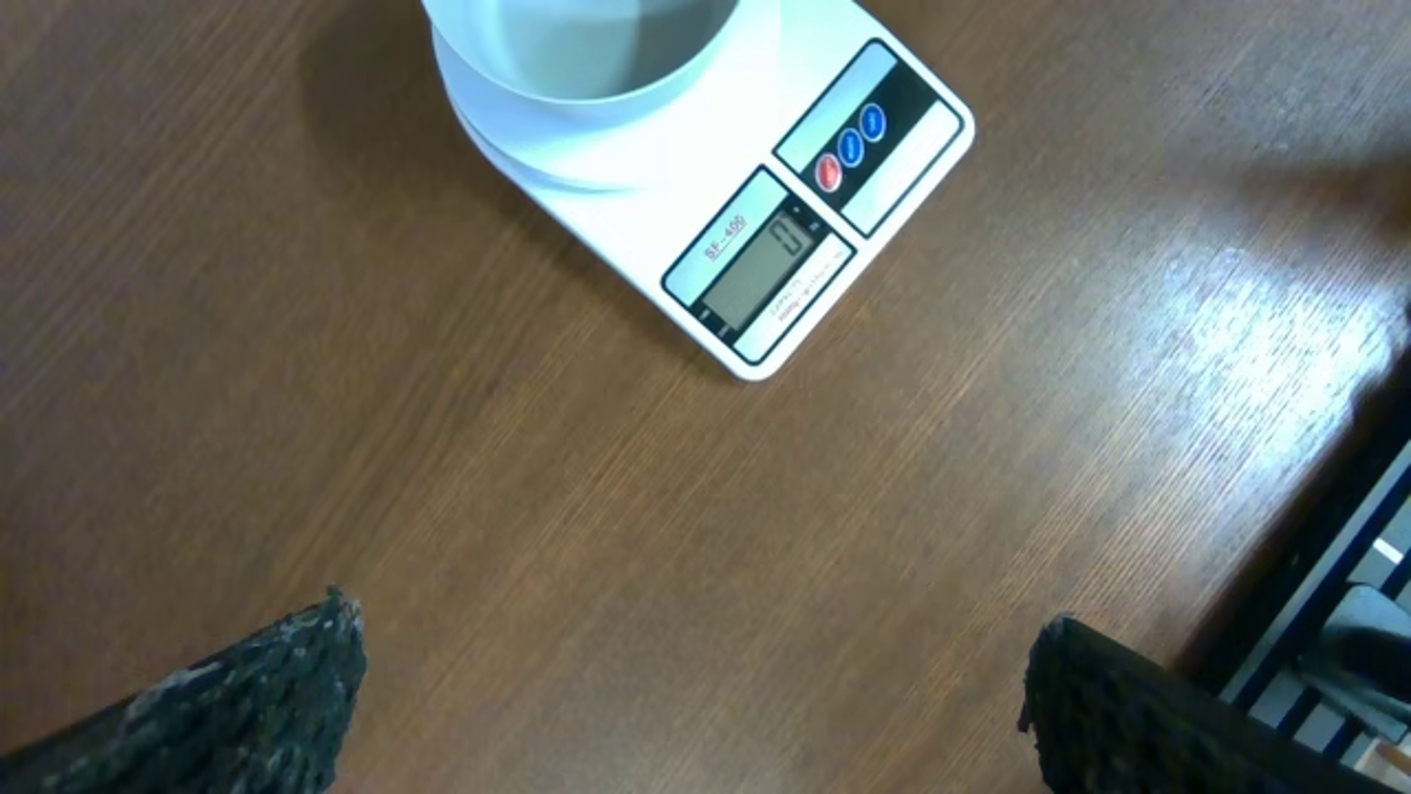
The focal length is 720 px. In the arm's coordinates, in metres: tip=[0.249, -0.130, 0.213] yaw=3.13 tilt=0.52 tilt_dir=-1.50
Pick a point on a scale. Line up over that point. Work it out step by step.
Scale: at (737, 195)
Where the gripper would land: (727, 506)
Gap right in the image ≈ 0.002 m
Gap up in the image ≈ 0.132 m
Image right, in the arm's axes = (cos(yaw), sin(yaw)) = (cos(3.13), sin(3.13)) = (-1.000, 0.012)
Image up, in the arm's axes = (-sin(yaw), cos(yaw)) = (-0.012, -1.000)
Move = gap right × image right + gap up × image up = 0.002 × (-1.000, 0.012) + 0.132 × (-0.012, -1.000) = (-0.004, -0.132) m
New position = tip + move = (0.249, -0.130) + (-0.004, -0.132) = (0.245, -0.262) m
Distance to move = √((-0.004)² + (-0.132)²) = 0.132 m
Lined up before moving (within 0.02 m)? 0.132 ≥ 0.02, so no
